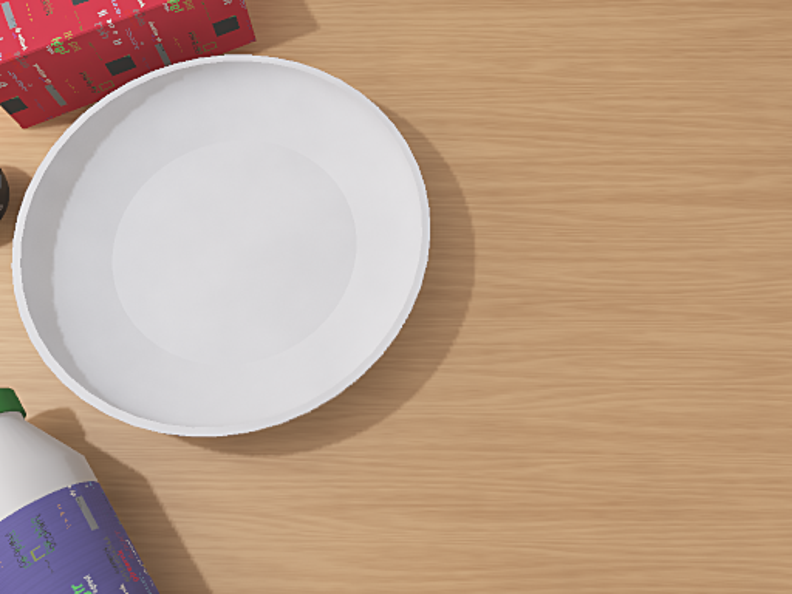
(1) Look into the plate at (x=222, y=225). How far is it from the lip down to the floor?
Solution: 2.7 cm
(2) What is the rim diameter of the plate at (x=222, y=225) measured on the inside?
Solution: 21.5 cm
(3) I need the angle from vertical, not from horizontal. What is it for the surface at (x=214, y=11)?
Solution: 0°
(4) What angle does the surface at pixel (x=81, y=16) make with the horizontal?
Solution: 0°
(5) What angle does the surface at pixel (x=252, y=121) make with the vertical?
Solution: 71°
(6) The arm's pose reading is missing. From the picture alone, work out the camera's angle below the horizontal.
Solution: 71°
